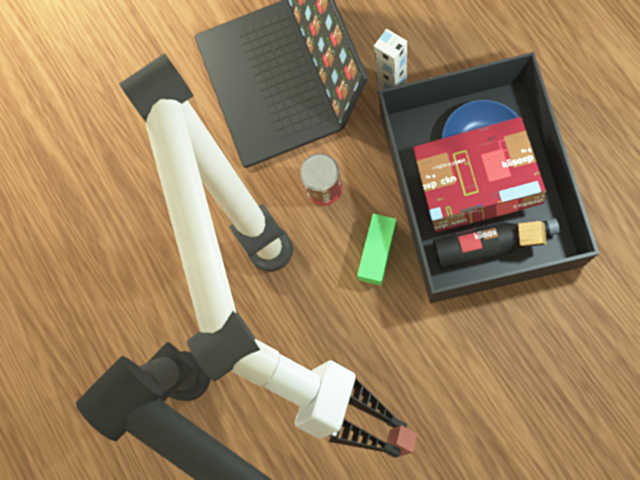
> The bottle at (x=482, y=243) is less than 2.5 m from camera, true?
Yes.
> How far from the can at (x=321, y=179) is the box at (x=479, y=174)? Roughly is fine.
0.3 m.
> What is the distance between the camera and the can at (x=321, y=179)? Roughly is fine.
1.5 m.
> Find the real distance, not the image one, between the bottle at (x=482, y=243) and the laptop at (x=283, y=76). Roughly is fine.
0.5 m.
> Determine whether the box at (x=479, y=174) is located at a distance greater than 2 m from the camera.
No.
